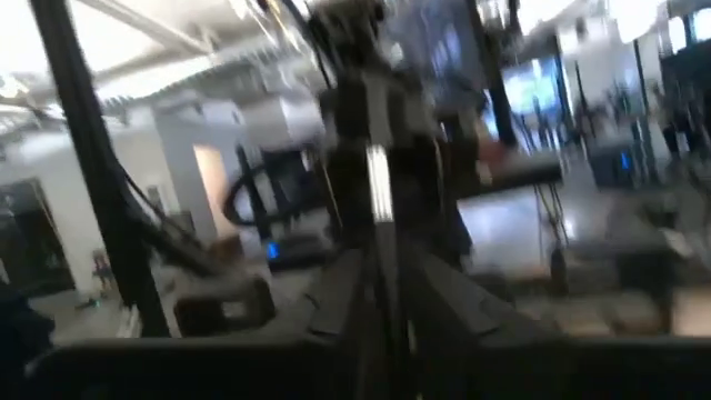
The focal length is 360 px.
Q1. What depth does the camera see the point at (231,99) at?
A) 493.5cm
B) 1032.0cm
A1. A)

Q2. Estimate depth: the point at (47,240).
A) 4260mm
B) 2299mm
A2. A)

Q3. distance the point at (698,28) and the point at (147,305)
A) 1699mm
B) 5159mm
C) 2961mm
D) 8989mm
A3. B)

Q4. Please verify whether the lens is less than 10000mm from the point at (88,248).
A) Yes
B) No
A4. A)

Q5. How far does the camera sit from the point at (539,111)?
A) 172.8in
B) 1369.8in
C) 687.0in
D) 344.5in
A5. A)

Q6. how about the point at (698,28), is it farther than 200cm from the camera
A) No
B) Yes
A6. B)

